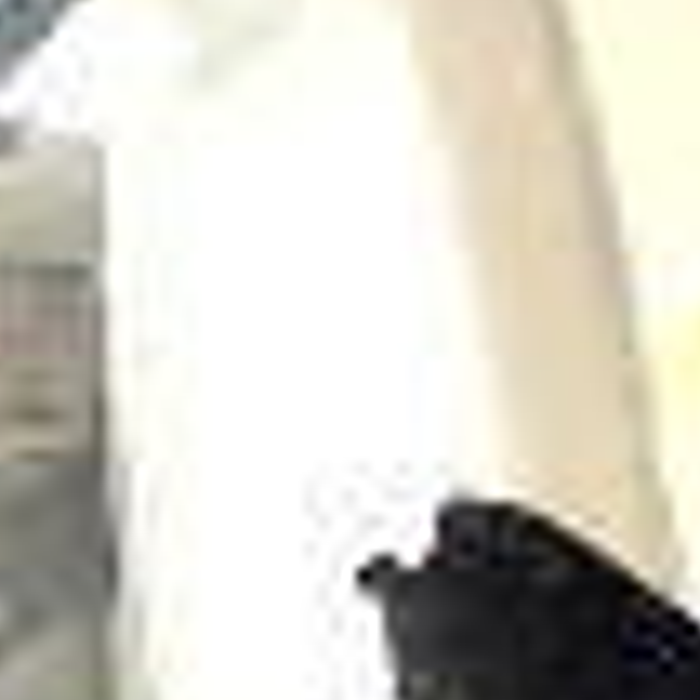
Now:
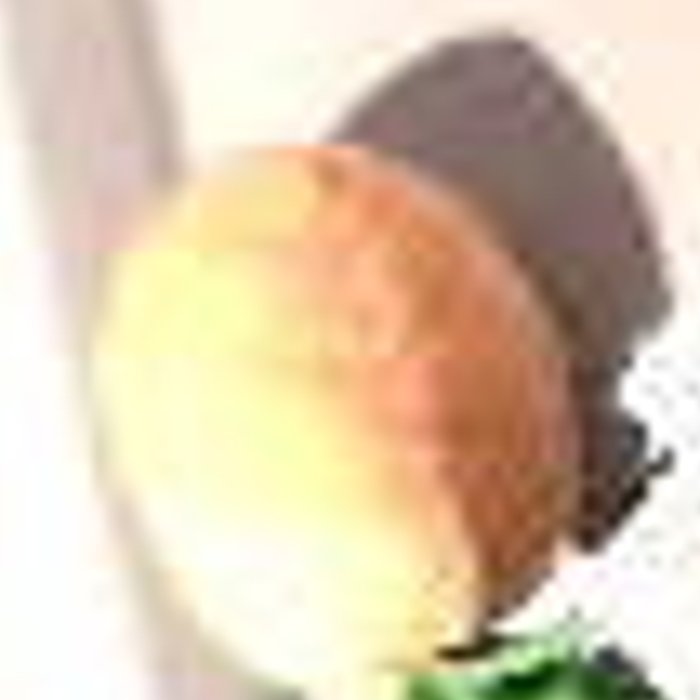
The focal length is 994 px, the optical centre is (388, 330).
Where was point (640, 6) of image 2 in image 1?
out of view
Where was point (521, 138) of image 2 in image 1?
out of view
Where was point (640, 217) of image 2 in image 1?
out of view
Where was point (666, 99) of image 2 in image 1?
out of view
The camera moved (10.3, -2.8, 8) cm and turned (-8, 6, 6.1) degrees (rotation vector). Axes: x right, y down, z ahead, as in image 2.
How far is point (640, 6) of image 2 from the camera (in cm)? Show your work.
Match in image 1: out of view, so can't triangulate
Depth ≈ 19.9 cm
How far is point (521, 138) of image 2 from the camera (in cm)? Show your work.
Match in image 1: out of view, so can't triangulate
Depth ≈ 21.8 cm
